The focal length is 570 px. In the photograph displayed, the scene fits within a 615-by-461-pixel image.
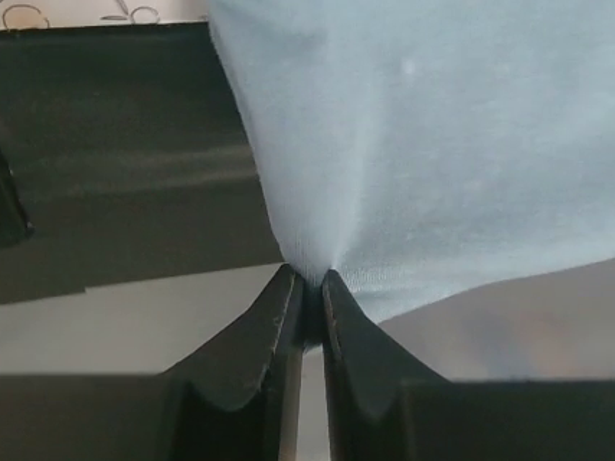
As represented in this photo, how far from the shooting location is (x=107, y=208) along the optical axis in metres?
0.202

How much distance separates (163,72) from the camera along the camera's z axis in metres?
0.161

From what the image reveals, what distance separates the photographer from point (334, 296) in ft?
0.382

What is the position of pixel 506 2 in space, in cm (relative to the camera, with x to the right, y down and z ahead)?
(6.0, -6.9, 16.6)

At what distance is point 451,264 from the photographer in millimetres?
224

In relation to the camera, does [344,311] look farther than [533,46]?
No

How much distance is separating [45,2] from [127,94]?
34mm

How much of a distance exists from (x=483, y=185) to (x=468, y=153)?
1.6 cm

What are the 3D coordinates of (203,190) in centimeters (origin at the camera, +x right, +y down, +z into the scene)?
(-3.8, -1.5, 20.6)

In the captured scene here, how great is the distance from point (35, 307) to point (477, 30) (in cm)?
20.6

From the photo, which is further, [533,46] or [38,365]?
[38,365]

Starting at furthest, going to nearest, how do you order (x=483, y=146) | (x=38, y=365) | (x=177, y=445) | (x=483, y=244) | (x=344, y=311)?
(x=38, y=365)
(x=483, y=244)
(x=483, y=146)
(x=344, y=311)
(x=177, y=445)

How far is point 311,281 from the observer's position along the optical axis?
15.7cm

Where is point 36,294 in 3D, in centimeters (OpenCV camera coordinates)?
(-11.2, 2.6, 23.5)

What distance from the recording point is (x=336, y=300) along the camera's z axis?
0.114 m

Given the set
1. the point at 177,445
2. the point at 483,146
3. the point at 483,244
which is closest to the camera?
the point at 177,445

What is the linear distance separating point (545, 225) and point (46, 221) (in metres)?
0.191

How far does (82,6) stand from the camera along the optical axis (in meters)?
0.140

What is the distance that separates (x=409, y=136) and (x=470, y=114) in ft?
0.075

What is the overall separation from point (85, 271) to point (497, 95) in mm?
172

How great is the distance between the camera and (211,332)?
0.294 m

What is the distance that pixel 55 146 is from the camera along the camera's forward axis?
0.571ft

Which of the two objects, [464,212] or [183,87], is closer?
[183,87]
